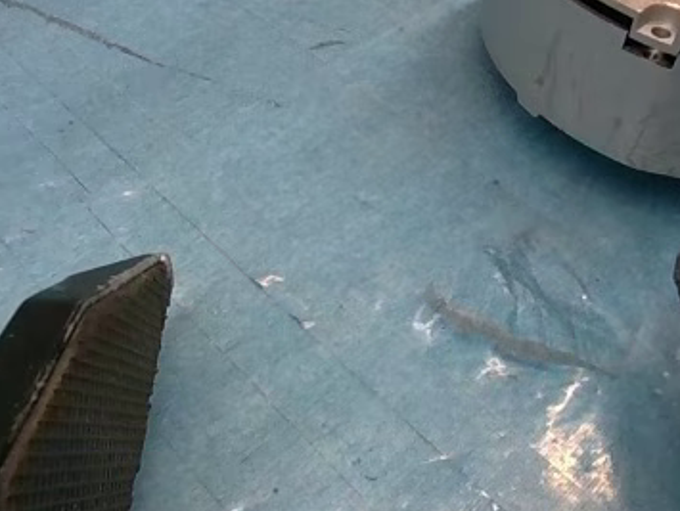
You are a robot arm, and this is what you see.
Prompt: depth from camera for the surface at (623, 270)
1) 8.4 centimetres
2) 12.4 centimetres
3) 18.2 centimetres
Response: 2

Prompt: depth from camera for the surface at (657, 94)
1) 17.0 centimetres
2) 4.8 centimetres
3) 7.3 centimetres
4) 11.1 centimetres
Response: 4

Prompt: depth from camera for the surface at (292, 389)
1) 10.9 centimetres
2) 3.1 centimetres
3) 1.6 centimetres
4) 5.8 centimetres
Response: 1

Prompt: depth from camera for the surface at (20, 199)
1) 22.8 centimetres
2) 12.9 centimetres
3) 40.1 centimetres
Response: 2

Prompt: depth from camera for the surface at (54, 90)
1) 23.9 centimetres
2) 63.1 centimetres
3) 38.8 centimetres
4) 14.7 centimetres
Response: 4

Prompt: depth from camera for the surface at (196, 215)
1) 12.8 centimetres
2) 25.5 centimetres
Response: 1

